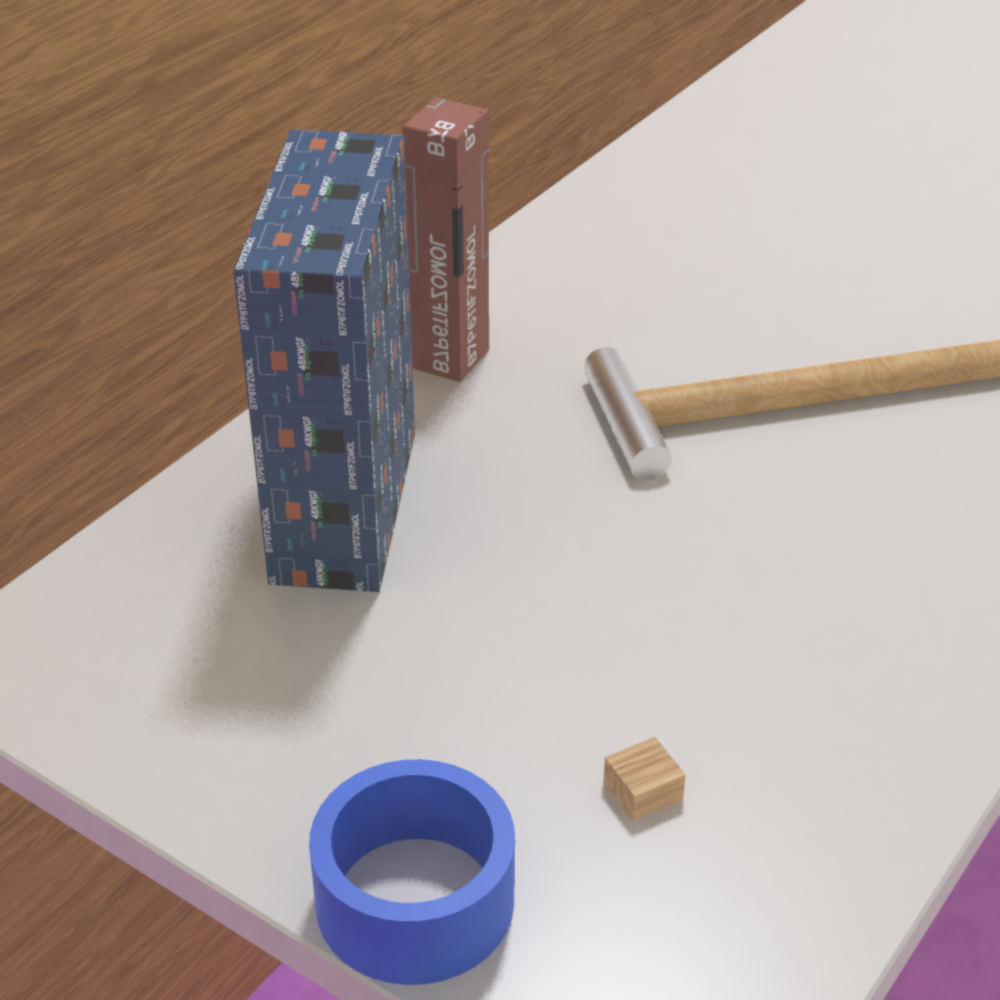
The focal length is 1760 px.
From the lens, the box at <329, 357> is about 92 centimeters away.
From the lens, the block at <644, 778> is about 89 centimeters away.
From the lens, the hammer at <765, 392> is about 114 centimeters away.
